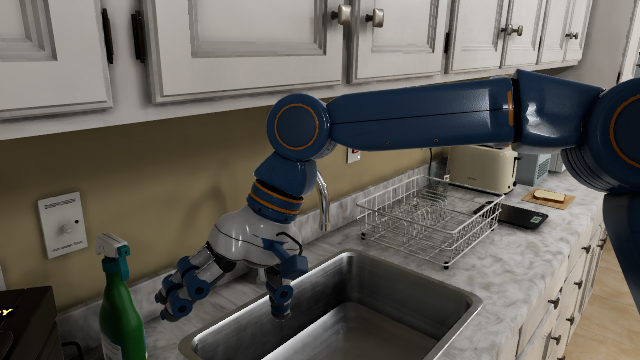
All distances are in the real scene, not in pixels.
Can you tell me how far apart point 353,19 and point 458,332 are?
0.69 meters

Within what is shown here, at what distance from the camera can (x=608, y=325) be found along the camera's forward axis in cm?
250.6

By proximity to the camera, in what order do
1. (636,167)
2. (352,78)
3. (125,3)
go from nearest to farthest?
(636,167)
(125,3)
(352,78)

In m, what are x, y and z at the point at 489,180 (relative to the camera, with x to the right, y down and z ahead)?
(0.692, 0.002, 1.782)

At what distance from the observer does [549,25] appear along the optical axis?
5.804 feet

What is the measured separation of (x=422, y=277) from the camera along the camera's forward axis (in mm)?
1161

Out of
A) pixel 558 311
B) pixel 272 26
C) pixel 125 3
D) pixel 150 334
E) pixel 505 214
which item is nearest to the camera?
pixel 125 3

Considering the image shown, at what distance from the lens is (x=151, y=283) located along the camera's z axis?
0.95 metres

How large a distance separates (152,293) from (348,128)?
0.72 metres

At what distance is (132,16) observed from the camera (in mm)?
515

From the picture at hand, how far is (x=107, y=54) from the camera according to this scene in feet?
1.64

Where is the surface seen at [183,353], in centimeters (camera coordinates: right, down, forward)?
(-27.0, 34.4, 86.4)

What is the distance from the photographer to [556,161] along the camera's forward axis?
210.1 centimetres

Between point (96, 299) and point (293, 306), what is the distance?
1.552 ft

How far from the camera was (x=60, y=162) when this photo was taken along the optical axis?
777mm

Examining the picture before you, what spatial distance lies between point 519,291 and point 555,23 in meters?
1.32

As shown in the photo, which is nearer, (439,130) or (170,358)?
(439,130)

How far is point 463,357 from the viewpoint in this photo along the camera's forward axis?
871 millimetres

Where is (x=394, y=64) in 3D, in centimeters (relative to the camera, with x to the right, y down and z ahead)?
(16.1, -25.0, 94.3)

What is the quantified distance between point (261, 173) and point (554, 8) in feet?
6.05

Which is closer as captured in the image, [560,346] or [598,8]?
[560,346]

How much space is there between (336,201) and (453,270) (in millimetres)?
424

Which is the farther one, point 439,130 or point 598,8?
point 598,8
